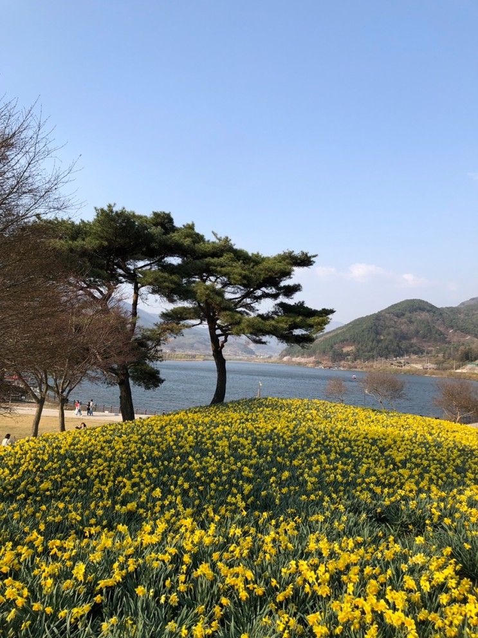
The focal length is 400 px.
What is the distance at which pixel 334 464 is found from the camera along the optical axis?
21.2ft

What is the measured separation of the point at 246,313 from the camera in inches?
762

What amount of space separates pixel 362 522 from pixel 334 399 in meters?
61.6

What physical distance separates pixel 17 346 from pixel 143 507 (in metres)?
5.43

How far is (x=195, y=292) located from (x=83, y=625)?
49.1ft

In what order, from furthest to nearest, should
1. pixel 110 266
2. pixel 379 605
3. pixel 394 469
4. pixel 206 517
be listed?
pixel 110 266 → pixel 394 469 → pixel 206 517 → pixel 379 605

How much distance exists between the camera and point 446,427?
1193 cm

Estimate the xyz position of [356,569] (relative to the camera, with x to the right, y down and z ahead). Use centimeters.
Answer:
(85, 181, 291)

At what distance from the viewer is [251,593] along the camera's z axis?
2.78 meters

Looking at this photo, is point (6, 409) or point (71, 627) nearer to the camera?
point (71, 627)

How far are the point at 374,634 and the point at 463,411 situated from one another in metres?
44.0

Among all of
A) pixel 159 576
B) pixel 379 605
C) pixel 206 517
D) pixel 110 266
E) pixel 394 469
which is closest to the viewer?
pixel 379 605

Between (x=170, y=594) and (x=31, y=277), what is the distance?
252 inches

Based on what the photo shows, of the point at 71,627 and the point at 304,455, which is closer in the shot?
the point at 71,627

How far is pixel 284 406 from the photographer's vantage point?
45.6ft

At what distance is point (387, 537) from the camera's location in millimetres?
4004

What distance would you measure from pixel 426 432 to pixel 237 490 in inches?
282

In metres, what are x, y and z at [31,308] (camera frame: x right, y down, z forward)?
(-4.04, -0.21, 7.83)

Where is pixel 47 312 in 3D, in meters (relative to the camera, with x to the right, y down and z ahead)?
(-4.04, -0.14, 8.47)

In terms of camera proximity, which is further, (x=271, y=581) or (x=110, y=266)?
(x=110, y=266)

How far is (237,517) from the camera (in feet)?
13.3

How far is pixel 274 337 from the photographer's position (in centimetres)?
1870

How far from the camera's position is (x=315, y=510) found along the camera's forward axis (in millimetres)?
4402
